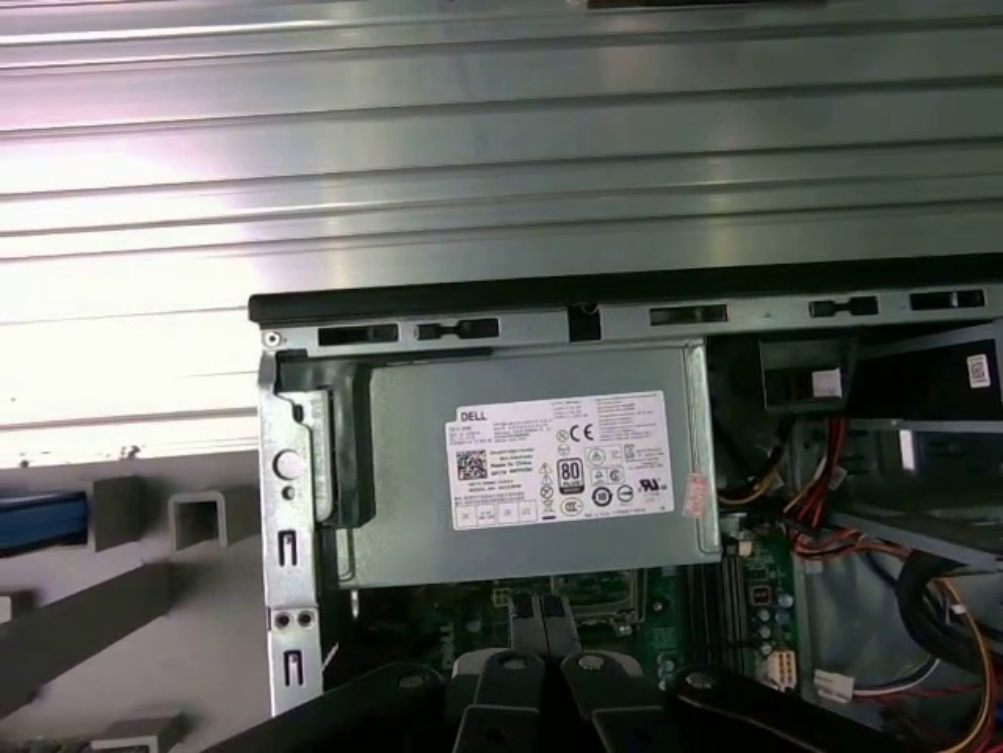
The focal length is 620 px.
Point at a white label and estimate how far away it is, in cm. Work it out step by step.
Position in the image: (569, 458)
Edges: (448, 470), (668, 451)
Apparent span = sqrt((668 - 448)^2 + (470 - 451)^2) = 221 px
Real span: about 7.7 cm
Distance = focal length * real span / apparent span = 620 * 7.7 / 221 = 21.6 cm
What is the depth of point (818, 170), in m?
0.388
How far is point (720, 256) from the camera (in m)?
0.384
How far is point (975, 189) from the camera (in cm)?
39.0
